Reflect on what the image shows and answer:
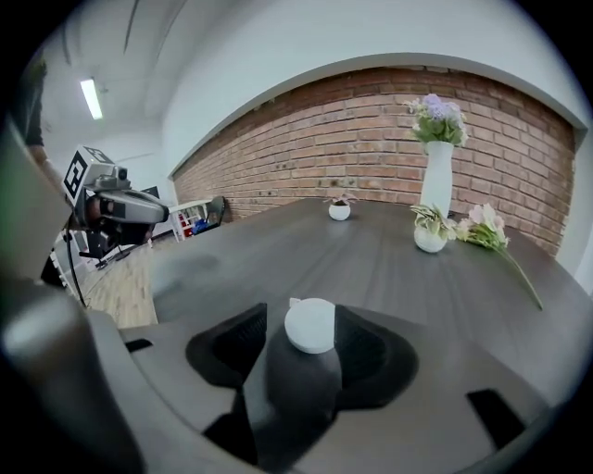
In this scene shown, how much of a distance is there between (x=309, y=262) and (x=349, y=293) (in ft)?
0.268

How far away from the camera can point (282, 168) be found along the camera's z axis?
0.869 metres

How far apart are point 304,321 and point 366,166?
72.4 centimetres

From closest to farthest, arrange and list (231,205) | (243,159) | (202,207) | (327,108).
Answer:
(327,108), (243,159), (231,205), (202,207)

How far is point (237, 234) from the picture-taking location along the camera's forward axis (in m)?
0.351

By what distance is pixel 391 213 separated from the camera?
438 mm

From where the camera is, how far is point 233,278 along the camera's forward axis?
0.623 ft

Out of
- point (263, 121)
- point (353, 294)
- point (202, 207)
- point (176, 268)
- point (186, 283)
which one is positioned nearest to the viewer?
point (353, 294)

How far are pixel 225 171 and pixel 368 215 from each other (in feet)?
4.521

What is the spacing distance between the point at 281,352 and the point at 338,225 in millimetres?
315

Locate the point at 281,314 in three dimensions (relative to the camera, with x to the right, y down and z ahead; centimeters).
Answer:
(-1.9, 7.9, 13.3)

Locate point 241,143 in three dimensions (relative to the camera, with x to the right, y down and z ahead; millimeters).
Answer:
(-484, -782, 976)

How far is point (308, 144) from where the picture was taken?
0.712 meters

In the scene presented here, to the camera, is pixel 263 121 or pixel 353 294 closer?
pixel 353 294

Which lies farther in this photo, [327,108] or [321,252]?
[327,108]

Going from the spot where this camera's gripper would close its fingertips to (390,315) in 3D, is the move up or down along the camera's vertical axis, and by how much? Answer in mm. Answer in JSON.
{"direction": "down", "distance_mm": 26}

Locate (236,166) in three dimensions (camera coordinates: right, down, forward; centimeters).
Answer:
(-56.3, -63.6, 110.2)

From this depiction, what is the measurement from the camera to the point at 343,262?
0.686 ft

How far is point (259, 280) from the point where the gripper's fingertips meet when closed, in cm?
9.1

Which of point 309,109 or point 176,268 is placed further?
point 309,109

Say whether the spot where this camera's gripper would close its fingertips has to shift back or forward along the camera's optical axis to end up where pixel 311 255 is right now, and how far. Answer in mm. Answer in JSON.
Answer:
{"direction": "forward", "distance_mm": 130}

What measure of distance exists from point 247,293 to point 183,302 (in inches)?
3.59

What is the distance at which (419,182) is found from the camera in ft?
1.605

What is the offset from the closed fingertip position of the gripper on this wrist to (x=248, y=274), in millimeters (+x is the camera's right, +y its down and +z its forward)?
(-69, 2, 91)

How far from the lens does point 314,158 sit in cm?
72.7

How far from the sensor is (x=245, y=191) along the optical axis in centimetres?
115.5

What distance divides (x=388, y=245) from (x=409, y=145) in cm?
56.3
